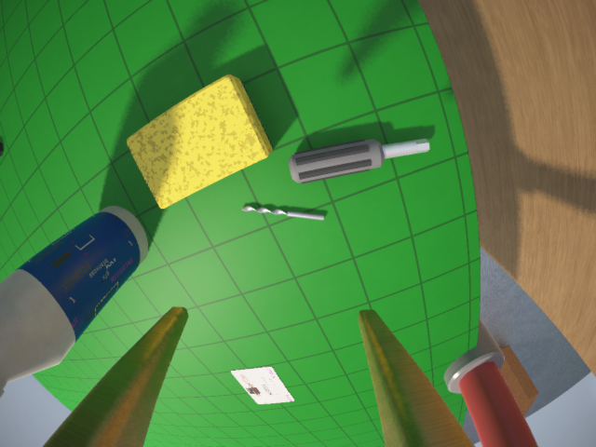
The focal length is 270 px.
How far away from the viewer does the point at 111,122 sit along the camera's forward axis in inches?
6.84

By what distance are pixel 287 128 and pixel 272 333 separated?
0.630 ft

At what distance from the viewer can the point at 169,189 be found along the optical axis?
0.546ft

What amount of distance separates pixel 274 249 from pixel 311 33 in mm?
164

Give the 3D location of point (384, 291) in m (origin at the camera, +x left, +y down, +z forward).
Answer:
(-0.078, 0.061, 0.230)

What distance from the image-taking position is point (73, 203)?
0.203 meters

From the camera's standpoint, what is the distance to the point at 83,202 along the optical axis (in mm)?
202

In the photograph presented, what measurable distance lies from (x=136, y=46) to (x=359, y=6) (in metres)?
0.167

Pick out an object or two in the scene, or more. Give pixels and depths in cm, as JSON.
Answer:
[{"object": "sponge", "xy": [200, 141], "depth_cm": 15.4}, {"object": "screwdriver", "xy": [348, 158], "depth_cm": 16.5}, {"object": "card", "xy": [263, 385], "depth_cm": 29.3}, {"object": "bottle", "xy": [65, 291], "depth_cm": 11.7}]

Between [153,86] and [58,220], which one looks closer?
[153,86]

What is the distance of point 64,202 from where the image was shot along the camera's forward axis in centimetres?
20.3

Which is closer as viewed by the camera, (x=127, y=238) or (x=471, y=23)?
(x=127, y=238)

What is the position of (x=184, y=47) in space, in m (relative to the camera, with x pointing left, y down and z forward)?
(0.081, -0.126, 0.153)

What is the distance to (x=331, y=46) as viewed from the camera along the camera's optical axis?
153 millimetres

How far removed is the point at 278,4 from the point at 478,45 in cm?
60.7

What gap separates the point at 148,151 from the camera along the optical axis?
0.156m

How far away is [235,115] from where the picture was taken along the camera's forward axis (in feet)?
0.484

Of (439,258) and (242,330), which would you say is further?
(242,330)
